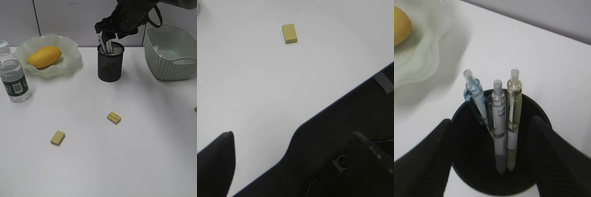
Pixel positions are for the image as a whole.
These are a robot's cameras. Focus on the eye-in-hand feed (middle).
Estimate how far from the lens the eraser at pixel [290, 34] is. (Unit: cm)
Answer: about 37.1 centimetres
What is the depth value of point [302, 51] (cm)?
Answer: about 37.4 centimetres
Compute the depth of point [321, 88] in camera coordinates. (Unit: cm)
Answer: about 35.1 centimetres
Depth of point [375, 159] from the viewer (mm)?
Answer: about 91 millimetres
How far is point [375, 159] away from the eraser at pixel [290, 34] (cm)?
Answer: about 31.3 centimetres
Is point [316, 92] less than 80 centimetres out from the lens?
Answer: yes
